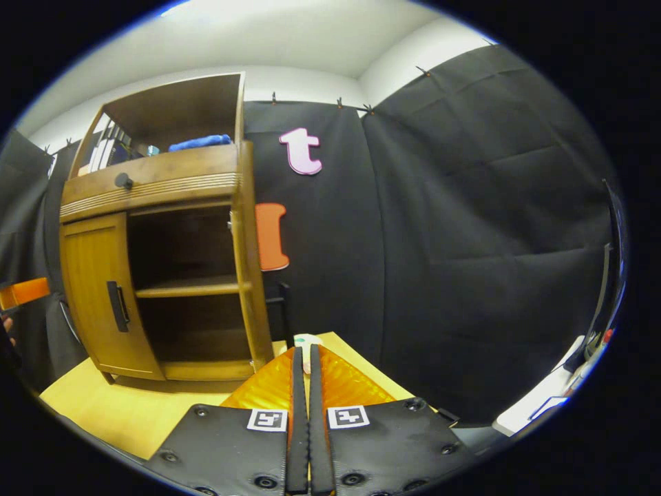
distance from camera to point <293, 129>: 38.4 in
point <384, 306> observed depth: 39.8 in
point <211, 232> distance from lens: 29.2 in
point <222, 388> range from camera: 18.2 in
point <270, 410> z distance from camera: 2.3 in
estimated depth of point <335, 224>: 38.3 in
